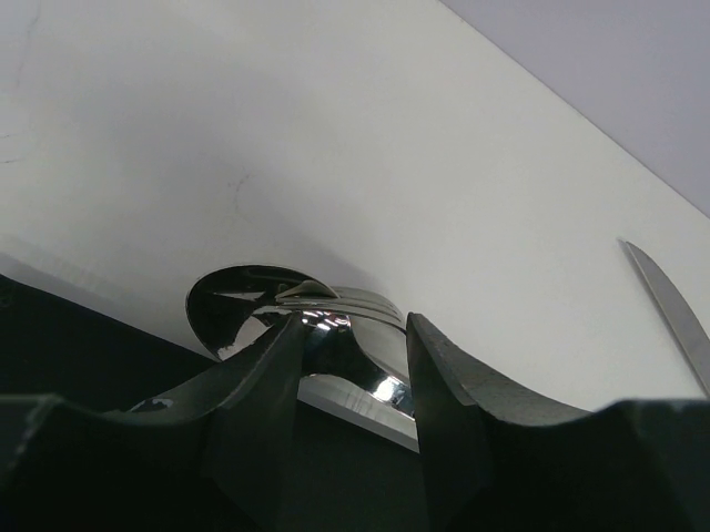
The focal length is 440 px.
<question>For this image, determine the depth of the spot at pixel x=493, y=64. Report lengths in meters. No need to be exact.</question>
<answer>The distance between the lens and the spot at pixel x=493, y=64 is 0.19 metres.</answer>
<question>More than 0.066 metres between the camera and the spot at pixel x=335, y=296? (Y/N)</question>
<answer>Y</answer>
<question>I'm trying to figure out if the spot at pixel x=463, y=169 or the spot at pixel x=43, y=303 is closer to the camera. Which?</question>
<answer>Between the spot at pixel x=463, y=169 and the spot at pixel x=43, y=303, the one that comes first in depth is the spot at pixel x=43, y=303.</answer>
<question>At what distance from the camera does the spot at pixel x=528, y=304 appear (meters)? No need to be exact.</question>
<answer>The distance between the lens and the spot at pixel x=528, y=304 is 0.20 metres.</answer>
<question>Estimate the distance from the camera to the spot at pixel x=8, y=215. Report lengths in meters. No need to be exact.</question>
<answer>The spot at pixel x=8, y=215 is at a depth of 0.14 metres.</answer>
